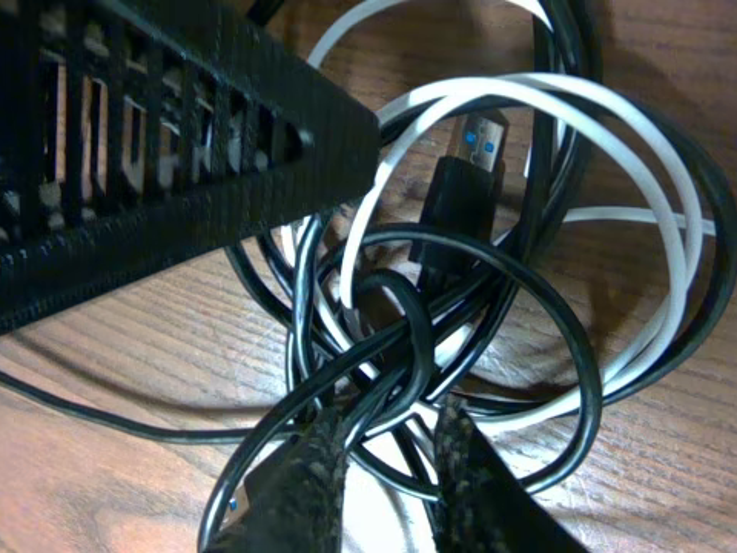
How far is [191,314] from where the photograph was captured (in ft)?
0.548

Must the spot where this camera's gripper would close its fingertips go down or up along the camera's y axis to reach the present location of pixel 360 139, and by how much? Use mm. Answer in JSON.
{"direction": "up", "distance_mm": 60}

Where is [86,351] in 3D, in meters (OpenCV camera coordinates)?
(-0.104, 0.028, 0.186)

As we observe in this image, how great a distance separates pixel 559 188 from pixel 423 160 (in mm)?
37

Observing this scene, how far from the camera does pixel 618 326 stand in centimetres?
12.3

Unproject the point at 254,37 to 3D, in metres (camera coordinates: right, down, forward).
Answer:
(-0.016, -0.033, 0.069)

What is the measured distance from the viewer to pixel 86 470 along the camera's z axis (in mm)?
195

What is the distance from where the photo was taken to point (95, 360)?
0.185 meters

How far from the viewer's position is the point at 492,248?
0.110 meters

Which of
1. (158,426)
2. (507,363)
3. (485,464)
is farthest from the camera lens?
(158,426)

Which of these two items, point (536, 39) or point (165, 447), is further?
point (165, 447)

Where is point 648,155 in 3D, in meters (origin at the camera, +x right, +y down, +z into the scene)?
(0.067, -0.029, 0.116)

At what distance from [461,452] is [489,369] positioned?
0.065 m

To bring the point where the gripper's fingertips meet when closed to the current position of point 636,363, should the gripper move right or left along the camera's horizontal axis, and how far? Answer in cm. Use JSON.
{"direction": "right", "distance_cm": 6.1}

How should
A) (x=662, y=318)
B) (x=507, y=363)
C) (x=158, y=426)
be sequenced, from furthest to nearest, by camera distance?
(x=158, y=426) > (x=507, y=363) > (x=662, y=318)

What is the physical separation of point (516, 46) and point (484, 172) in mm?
33

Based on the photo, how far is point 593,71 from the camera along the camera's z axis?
11.2 cm

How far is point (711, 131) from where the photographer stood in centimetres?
11.1

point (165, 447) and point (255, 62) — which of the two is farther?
point (165, 447)

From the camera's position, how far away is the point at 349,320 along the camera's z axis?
13.2cm

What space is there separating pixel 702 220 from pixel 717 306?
21 millimetres

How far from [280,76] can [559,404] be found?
0.100m

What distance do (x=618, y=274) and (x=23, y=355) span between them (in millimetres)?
214

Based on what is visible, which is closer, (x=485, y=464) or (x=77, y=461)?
(x=485, y=464)

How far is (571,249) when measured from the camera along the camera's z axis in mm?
125

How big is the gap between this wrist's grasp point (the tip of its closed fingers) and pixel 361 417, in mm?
22

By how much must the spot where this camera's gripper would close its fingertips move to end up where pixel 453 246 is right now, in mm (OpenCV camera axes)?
(18, -41, 17)
